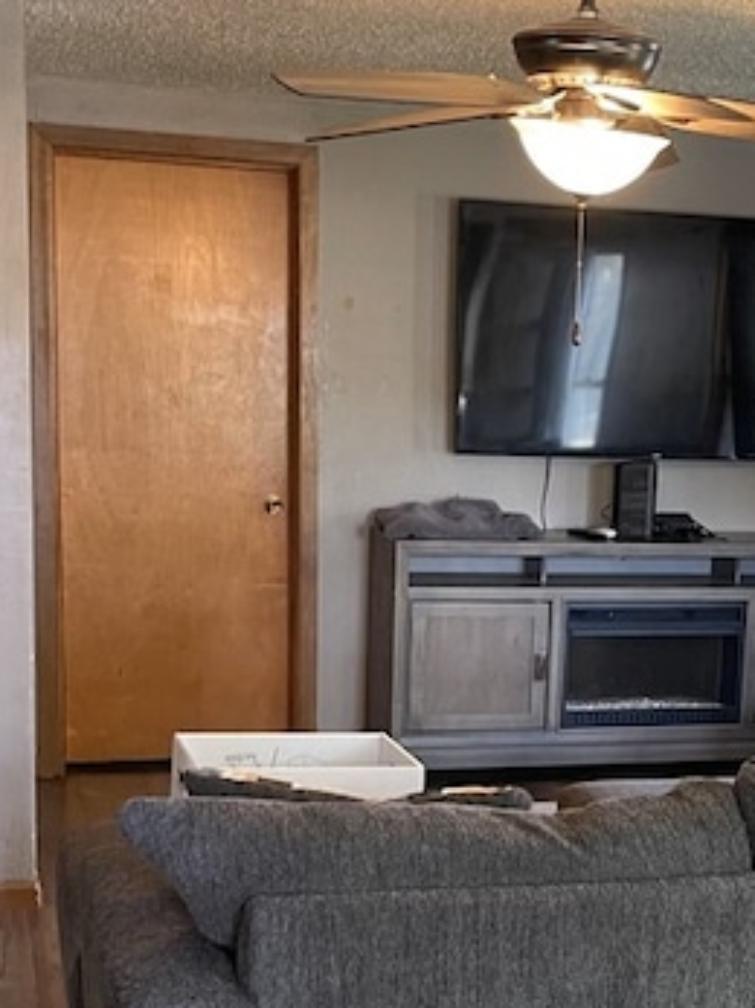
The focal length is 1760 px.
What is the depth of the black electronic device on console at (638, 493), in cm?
619.1
